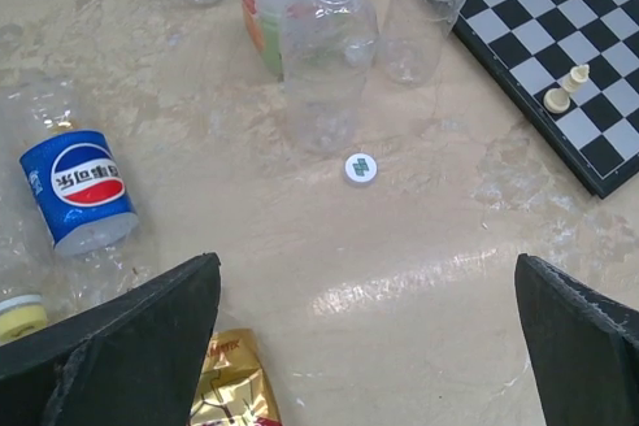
When the gripper slides sideways to push the blue-label bottle at [77, 191], which side of the gripper trails, right or left, from the camera's view?
A: left B: right

B

If a tool must reach the blue-label bottle at [77, 191] from the side facing the white cap at [361, 168], is that right or left, from the camera's view?
A: right B: left

A

After the white cap at [361, 168] and the yellow cap at [18, 314] trade places, the white cap at [361, 168] ends up on which side of where it started in the image, right or left?
A: left B: right

A

